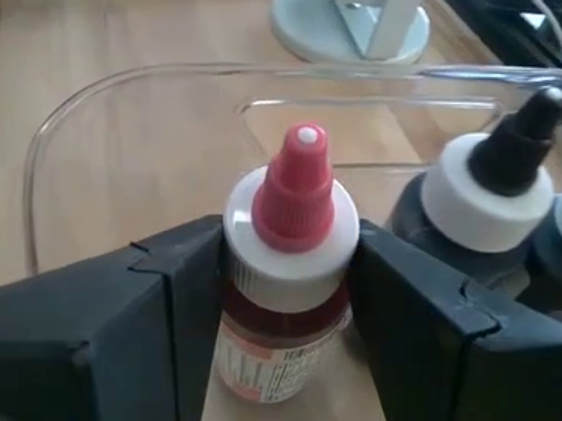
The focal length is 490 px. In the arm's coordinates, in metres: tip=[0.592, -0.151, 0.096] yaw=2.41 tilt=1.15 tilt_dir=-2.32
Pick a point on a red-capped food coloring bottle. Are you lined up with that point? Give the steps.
Red-capped food coloring bottle: at (281, 264)
Going straight down, the gripper lands at: (291, 237)
Gap right in the image ≈ -0.004 m
Gap up in the image ≈ -0.015 m
Image right, in the arm's axes = (cos(yaw), sin(yaw)) = (cos(2.41), sin(2.41)) = (-0.744, 0.668)
Image up, in the arm's axes = (-sin(yaw), cos(yaw)) = (-0.668, -0.744)
Move = gap right * image right + gap up * image up = -0.004 * (-0.744, 0.668) + (-0.015) * (-0.668, -0.744) = (0.013, 0.008) m
Goal = tip + move = (0.592, -0.151) + (0.013, 0.008) = (0.605, -0.143) m
Distance to move = sqrt(0.013^2 + 0.008^2) = 0.015 m
Lined up (within 0.02 m)? 0.015 < 0.02, so yes
